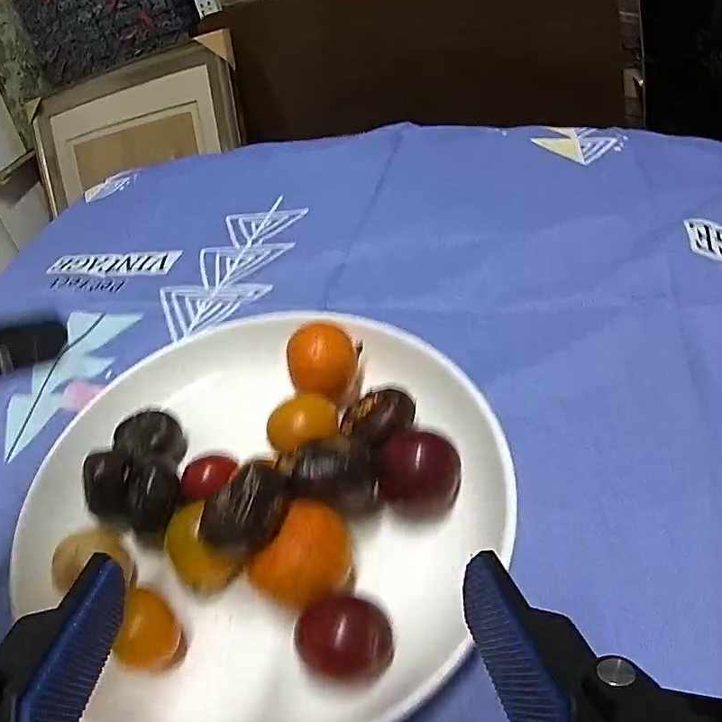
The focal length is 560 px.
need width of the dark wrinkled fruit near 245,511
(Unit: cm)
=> approx. 2.9 centimeters
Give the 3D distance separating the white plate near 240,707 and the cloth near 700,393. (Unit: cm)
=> approx. 28.9 centimeters
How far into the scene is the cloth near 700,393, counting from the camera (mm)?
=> approx. 253 millimeters
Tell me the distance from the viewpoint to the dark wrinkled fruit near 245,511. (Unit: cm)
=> approx. 22.0 centimeters
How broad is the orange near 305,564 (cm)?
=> approx. 3.5 centimeters
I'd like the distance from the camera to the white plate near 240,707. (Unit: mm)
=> approx. 215 millimeters
